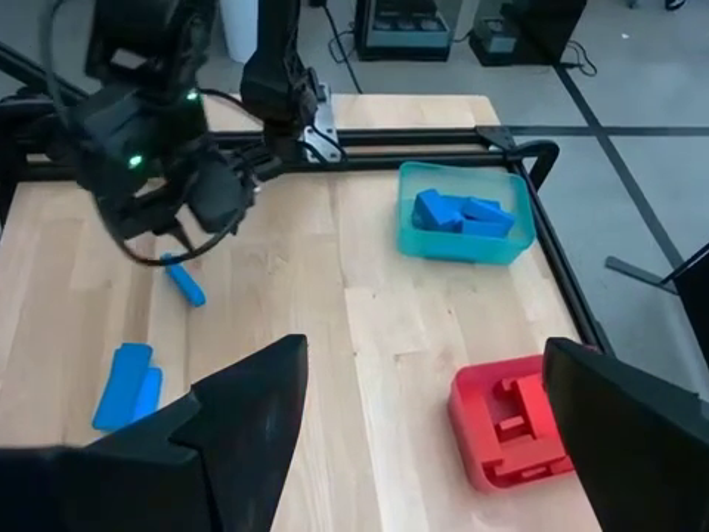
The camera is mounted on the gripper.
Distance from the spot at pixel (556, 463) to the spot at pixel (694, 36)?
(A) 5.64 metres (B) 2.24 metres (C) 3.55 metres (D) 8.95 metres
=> C
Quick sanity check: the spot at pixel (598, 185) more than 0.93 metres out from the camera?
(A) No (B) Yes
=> B
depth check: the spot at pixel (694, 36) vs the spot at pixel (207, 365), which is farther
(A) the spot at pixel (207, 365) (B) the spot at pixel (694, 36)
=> B
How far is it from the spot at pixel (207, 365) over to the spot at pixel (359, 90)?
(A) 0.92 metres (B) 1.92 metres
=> B
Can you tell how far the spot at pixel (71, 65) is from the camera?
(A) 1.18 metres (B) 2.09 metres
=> B
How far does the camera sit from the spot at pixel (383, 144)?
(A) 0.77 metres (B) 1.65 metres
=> A
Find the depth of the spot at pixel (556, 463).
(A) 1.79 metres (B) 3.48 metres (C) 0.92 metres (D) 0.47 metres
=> D
